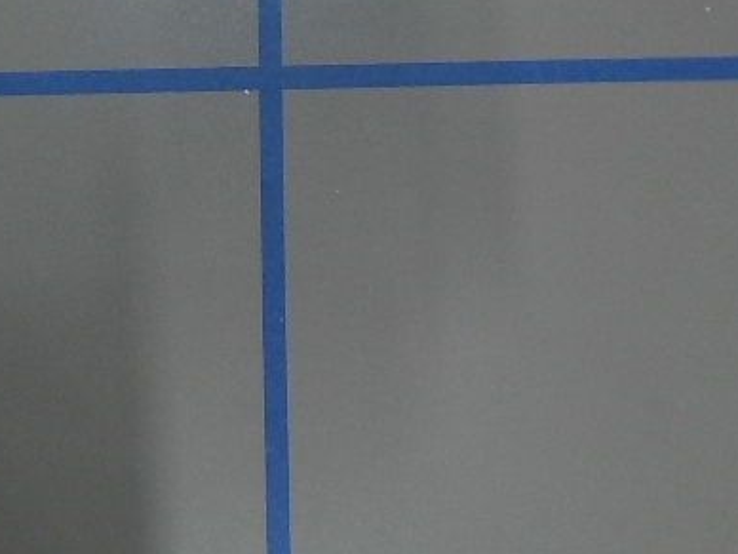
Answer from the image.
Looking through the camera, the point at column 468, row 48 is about 0.388 metres away.
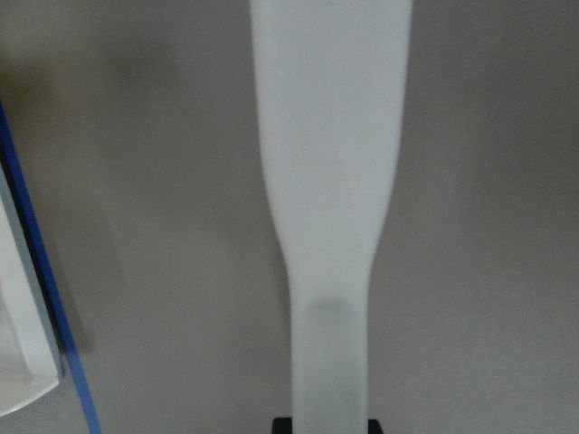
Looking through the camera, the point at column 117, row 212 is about 0.248 metres away.
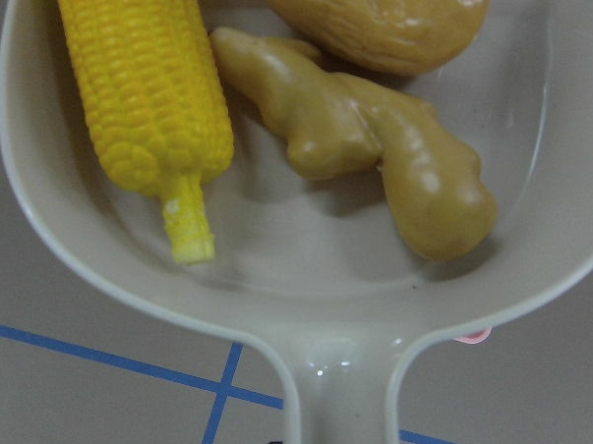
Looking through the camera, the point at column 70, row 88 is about 0.178 metres away.
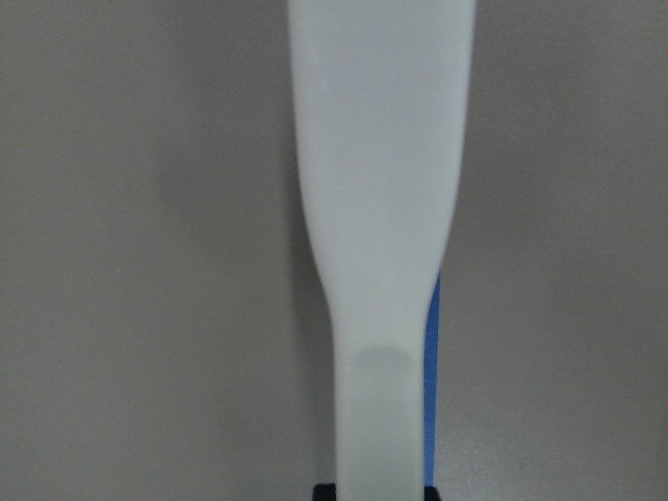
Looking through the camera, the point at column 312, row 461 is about 0.270 metres away.
